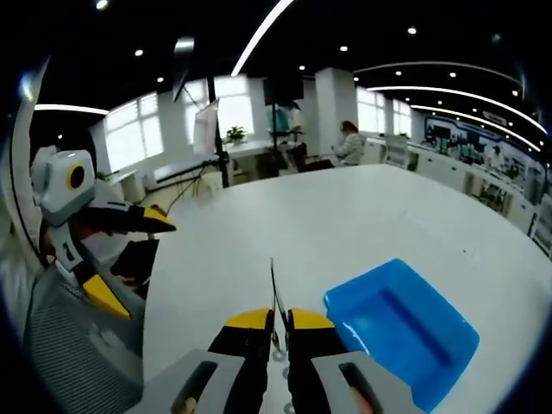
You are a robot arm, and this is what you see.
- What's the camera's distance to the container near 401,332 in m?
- The camera is 0.15 metres from the container near 401,332.
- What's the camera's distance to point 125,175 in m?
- The camera is 2.76 metres from point 125,175.
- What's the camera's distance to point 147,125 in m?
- The camera is 3.08 metres from point 147,125.
